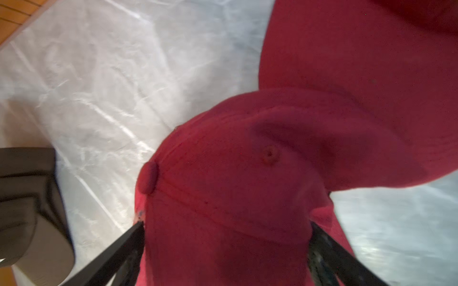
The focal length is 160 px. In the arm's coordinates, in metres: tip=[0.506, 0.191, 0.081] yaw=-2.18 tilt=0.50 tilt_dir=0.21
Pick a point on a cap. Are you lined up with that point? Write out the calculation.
Cap: at (35, 241)
Spot straight below the gripper: (249, 188)
Gap right in the image ~ -0.346 m
Gap up in the image ~ -0.130 m
Image right, in the arm's axes = (cos(yaw), sin(yaw)) = (cos(-2.18), sin(-2.18)) = (-0.572, -0.820)
Image up, in the arm's axes = (-sin(yaw), cos(yaw)) = (0.820, -0.572)
Move = gap right * image right + gap up * image up = -0.346 * (-0.572, -0.820) + (-0.130) * (0.820, -0.572) = (0.091, 0.358) m
Goal = tip + move = (0.506, 0.191) + (0.091, 0.358) = (0.597, 0.549) m
Distance to move = sqrt(0.091**2 + 0.358**2) = 0.369 m
Lined up (within 0.02 m)? 0.369 >= 0.02, so no
